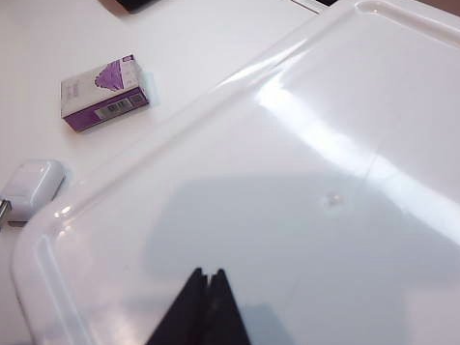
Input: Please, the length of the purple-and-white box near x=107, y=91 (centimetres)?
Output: around 7.7 cm
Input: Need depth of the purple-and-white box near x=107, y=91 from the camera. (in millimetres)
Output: The depth is 404 mm.
